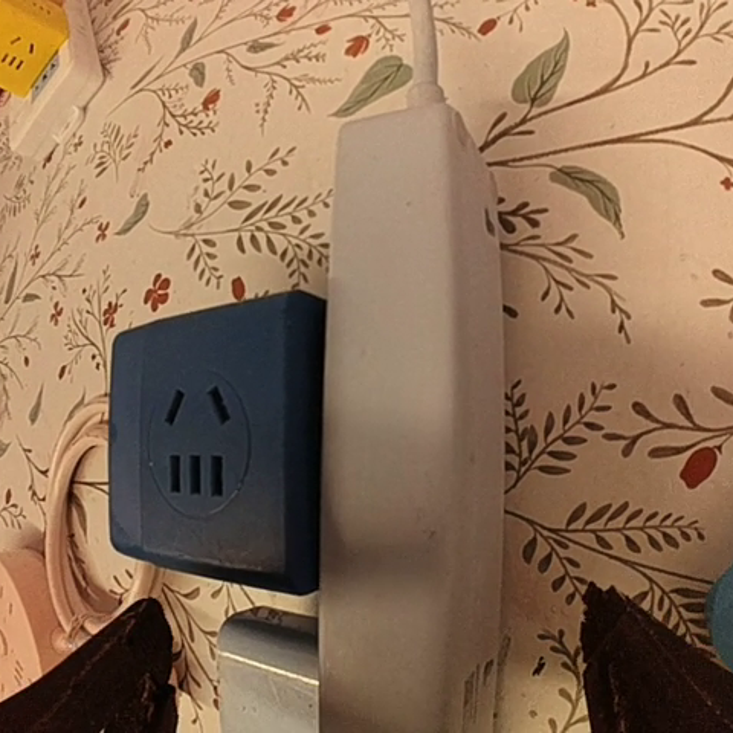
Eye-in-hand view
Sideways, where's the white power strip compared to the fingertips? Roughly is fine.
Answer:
7 millimeters to the right.
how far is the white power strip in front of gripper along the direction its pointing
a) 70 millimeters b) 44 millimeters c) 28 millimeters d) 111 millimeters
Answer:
c
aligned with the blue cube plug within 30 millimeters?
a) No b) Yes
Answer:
a
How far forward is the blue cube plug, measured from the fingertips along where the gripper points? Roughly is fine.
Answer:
22 millimeters.
